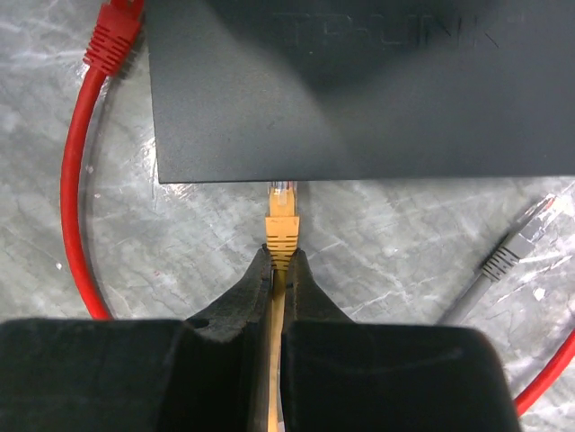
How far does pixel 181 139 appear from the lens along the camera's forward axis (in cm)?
11.7

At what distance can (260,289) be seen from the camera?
99mm

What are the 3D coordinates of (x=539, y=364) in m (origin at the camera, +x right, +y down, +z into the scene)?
(0.121, 0.074, 0.173)

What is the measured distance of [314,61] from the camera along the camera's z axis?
11.5 cm

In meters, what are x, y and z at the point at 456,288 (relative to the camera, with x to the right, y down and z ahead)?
(0.075, 0.034, 0.163)

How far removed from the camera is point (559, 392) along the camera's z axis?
0.176 meters

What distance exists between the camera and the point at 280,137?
0.389 ft

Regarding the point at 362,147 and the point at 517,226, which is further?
the point at 517,226

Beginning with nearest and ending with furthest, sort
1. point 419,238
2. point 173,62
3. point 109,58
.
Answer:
point 173,62 → point 109,58 → point 419,238

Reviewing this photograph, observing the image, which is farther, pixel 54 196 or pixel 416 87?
pixel 54 196

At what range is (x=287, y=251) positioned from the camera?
0.138 meters

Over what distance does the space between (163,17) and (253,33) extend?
0.029 metres

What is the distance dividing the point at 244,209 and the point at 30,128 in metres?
0.091

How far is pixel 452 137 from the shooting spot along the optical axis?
0.122m

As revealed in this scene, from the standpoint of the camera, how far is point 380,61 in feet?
0.380

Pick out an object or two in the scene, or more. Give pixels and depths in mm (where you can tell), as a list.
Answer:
- red cable (76, 180)
- switch (359, 99): 118 mm
- grey plug (517, 247): 147 mm
- orange plug (281, 224): 135 mm

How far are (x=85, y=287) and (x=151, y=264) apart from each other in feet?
0.093

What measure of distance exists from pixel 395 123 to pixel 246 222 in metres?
0.072
